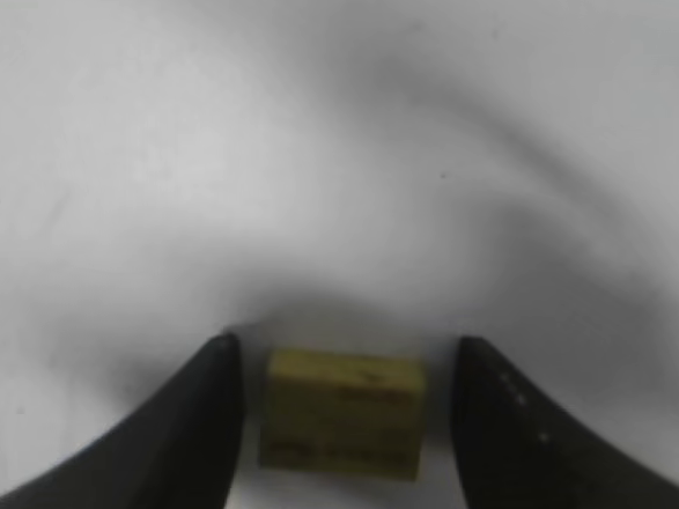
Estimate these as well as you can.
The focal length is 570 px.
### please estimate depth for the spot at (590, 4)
11.0 cm, roughly.

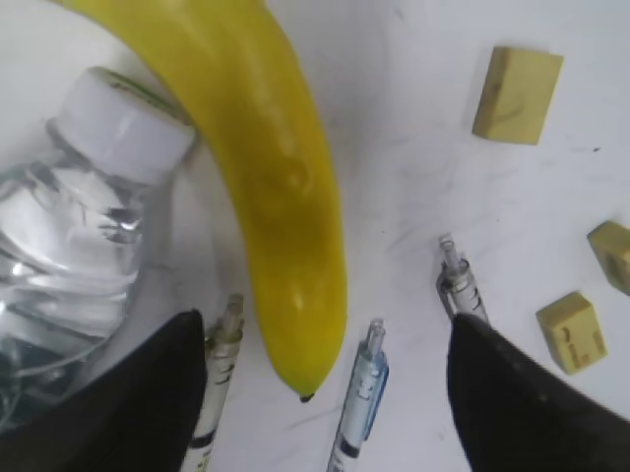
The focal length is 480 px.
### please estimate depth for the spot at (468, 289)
20.7 cm, roughly.

